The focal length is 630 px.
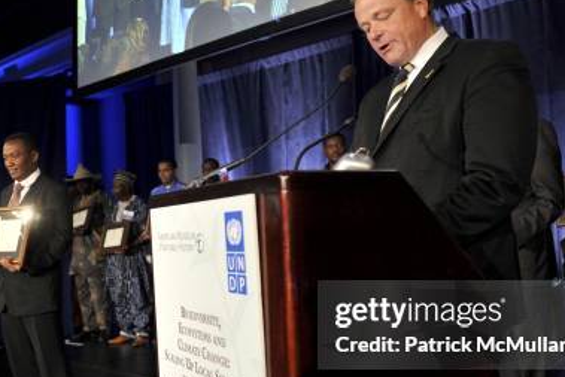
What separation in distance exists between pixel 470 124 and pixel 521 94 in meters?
0.12

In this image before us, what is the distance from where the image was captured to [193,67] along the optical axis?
752cm

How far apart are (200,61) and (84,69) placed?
159 cm

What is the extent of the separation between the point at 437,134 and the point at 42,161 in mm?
7556

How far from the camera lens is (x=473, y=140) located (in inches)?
50.2

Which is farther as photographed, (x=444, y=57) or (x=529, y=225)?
(x=529, y=225)

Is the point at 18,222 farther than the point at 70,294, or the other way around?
the point at 70,294

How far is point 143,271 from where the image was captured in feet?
20.4

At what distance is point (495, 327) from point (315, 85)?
5.69m

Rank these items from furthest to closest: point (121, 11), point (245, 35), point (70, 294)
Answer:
point (70, 294), point (121, 11), point (245, 35)

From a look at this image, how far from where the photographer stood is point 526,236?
8.72 ft

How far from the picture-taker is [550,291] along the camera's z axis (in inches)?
119

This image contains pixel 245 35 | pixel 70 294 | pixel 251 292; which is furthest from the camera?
pixel 70 294

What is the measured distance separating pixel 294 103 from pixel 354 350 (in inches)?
234

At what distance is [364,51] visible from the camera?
6033 millimetres

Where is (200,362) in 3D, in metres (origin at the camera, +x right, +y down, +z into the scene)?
(-0.14, 0.30, 1.07)

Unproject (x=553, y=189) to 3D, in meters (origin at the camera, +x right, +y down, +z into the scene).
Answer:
(1.09, 0.01, 2.64)

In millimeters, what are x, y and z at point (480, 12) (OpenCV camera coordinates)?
(1611, -1432, 5376)

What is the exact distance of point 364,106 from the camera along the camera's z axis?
68.1 inches

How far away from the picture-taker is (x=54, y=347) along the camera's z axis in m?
3.18

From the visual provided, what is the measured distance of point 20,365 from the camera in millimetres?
3267

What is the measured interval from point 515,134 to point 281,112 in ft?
18.6

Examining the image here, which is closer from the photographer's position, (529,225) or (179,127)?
(529,225)
